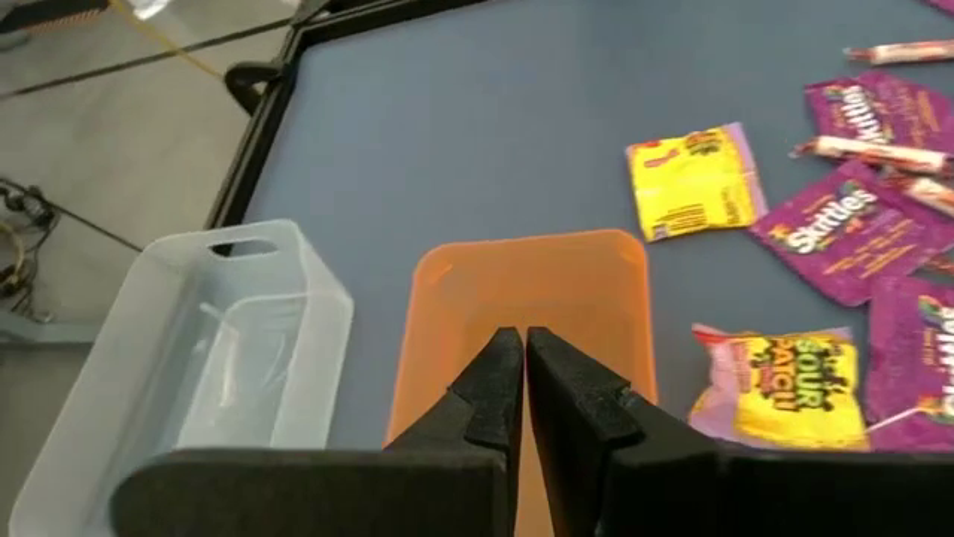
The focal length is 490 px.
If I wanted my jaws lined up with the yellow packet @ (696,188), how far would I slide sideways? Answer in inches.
Right by 5.1 inches
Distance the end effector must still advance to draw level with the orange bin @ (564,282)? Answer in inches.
6.8 inches
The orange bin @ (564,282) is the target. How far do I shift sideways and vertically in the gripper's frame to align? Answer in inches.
Right by 1.5 inches, down by 1.9 inches
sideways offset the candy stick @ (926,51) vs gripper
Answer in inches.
Right by 11.2 inches
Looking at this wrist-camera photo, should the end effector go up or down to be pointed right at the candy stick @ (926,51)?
Up
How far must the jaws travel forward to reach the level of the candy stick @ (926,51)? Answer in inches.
10.0 inches
